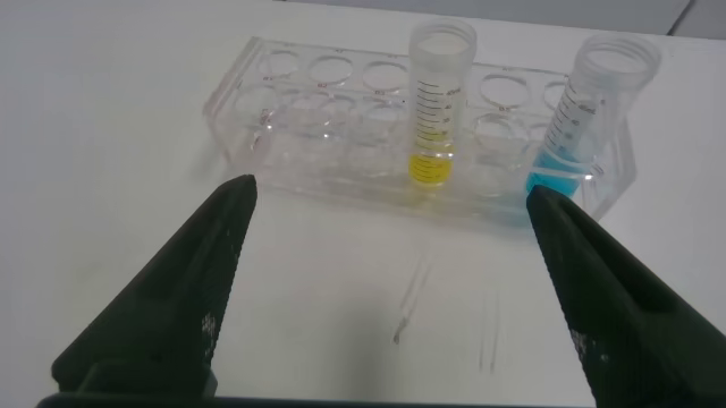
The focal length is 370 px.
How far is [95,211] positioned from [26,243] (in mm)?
49

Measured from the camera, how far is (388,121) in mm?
297

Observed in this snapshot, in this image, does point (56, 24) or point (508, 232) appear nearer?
point (508, 232)

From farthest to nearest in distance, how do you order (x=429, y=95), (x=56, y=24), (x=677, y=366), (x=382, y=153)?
1. (x=56, y=24)
2. (x=382, y=153)
3. (x=429, y=95)
4. (x=677, y=366)

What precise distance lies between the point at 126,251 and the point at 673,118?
0.435m

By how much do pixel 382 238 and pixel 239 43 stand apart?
270 millimetres

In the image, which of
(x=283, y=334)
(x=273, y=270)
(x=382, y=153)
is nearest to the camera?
(x=283, y=334)

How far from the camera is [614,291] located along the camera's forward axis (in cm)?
7.9

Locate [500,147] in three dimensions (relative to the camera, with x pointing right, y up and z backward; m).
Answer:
(0.095, 0.041, -0.250)

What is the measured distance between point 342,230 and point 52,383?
0.192 meters

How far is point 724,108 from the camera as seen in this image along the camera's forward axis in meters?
0.303

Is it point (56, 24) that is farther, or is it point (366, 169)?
point (56, 24)

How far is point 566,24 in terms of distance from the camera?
1.189 feet

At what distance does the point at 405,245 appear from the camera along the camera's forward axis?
0.813ft

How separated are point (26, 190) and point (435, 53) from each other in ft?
1.073

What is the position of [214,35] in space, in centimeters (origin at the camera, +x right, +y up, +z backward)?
(-15.4, 18.3, -38.8)

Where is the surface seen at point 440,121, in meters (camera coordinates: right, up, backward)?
(0.043, 0.046, -0.198)

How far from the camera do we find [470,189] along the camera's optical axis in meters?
0.259

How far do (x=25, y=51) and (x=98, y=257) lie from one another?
30.1 centimetres

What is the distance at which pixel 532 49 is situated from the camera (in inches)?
13.89

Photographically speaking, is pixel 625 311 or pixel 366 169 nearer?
pixel 625 311

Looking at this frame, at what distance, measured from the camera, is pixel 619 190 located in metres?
0.262

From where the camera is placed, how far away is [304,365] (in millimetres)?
211
